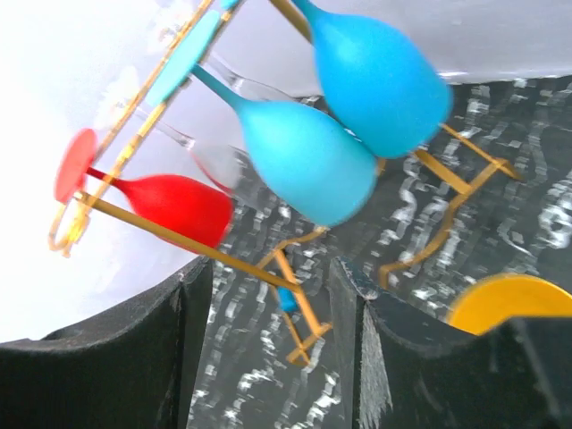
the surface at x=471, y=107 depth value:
20 in
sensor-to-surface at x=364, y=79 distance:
11 in
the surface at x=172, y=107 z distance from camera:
28 in
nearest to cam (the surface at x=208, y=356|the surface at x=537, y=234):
the surface at x=537, y=234
